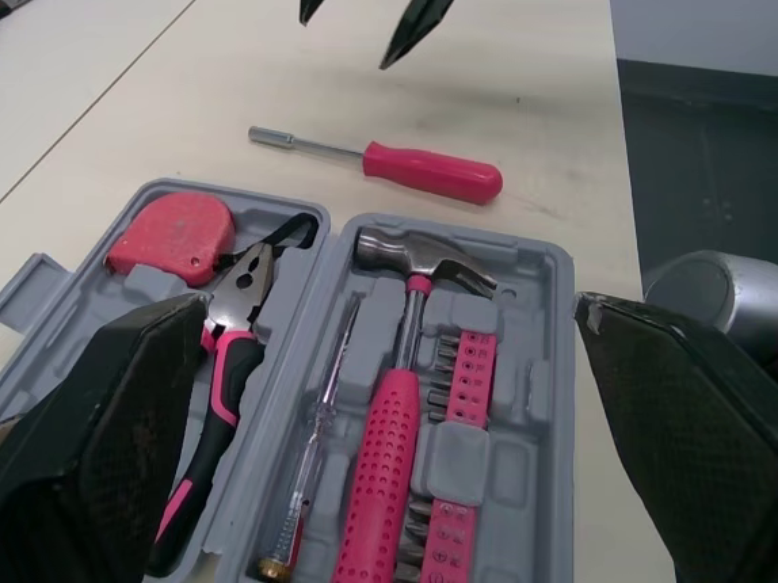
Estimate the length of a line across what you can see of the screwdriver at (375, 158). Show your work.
True span ~ 17.0 cm
Edges: (250, 130), (501, 188)
Apparent span = sqrt((501 - 250)**2 + (188 - 130)**2) = 258 px
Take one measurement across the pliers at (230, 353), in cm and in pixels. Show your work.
True span ~ 14.2 cm
Edges: (186, 542), (256, 244)
Apparent span = sqrt((256 - 186)**2 + (542 - 244)**2) = 306 px
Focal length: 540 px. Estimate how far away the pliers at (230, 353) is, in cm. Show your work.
Distance from the camera = focal length * true span / apparent span = 540 * 14.2 / 306 = 25.1 cm
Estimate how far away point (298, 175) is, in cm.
33.9
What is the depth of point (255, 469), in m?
0.21
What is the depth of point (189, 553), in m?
0.19
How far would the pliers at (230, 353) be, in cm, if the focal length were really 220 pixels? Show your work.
Distance from the camera = focal length * true span / apparent span = 220 * 14.2 / 306 = 10.2 cm
